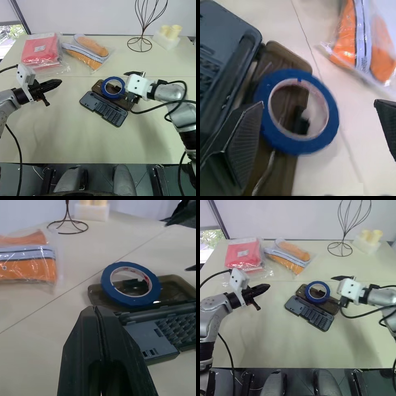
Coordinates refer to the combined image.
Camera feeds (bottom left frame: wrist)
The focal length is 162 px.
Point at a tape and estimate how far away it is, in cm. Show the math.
Position in the image: (112, 287)
Edge pixels: (102, 272), (158, 297)
Apparent size = sqrt((158 - 102)**2 + (297 - 272)**2) = 61 px
Actual size ~ 11.1 cm
Distance from the camera = focal length * actual size / apparent size = 162 * 11.1 / 61 = 29.5 cm
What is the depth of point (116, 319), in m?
0.074
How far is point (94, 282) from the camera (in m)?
0.335
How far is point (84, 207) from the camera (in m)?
0.638
